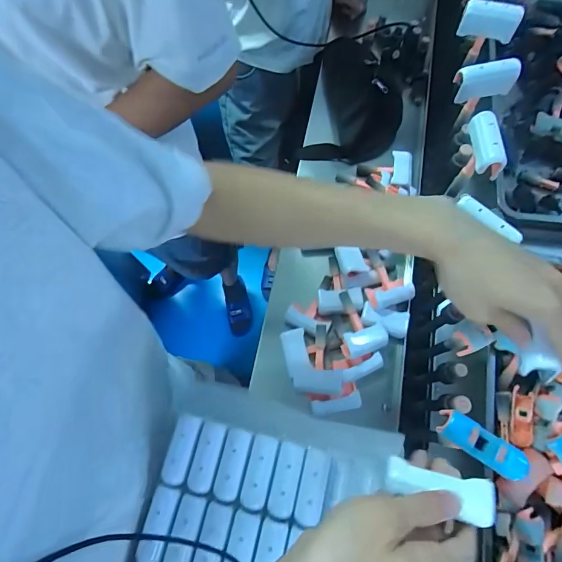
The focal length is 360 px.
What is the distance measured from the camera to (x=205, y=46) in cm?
42.3

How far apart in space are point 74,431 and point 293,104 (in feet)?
2.941

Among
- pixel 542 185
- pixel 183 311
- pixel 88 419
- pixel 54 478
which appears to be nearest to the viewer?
pixel 54 478

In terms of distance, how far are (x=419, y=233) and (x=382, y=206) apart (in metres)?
0.039

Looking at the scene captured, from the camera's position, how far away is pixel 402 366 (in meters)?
0.596

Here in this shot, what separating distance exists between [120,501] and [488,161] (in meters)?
0.565

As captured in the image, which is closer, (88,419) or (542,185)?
(88,419)

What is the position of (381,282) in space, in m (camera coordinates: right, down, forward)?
(0.171, 0.003, 0.621)

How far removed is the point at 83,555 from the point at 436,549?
1.011 ft

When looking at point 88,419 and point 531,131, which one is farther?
point 531,131

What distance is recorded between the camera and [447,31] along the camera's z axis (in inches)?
28.35

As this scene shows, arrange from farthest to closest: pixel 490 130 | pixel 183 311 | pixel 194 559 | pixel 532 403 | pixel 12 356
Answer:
pixel 183 311 → pixel 532 403 → pixel 490 130 → pixel 194 559 → pixel 12 356

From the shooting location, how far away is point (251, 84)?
0.892 meters

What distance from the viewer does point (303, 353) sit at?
1.919 feet

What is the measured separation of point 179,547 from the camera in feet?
1.314

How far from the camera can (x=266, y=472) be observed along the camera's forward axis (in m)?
0.409

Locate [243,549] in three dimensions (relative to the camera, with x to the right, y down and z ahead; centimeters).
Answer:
(-4.0, 29.0, 39.2)

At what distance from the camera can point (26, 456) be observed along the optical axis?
0.853 ft

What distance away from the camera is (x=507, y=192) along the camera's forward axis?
70.8 centimetres

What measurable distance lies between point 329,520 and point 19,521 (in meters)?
0.221

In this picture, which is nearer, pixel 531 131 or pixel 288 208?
pixel 288 208

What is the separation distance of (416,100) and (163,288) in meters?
1.183

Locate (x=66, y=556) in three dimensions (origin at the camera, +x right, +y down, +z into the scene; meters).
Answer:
(-0.183, 0.234, 0.308)
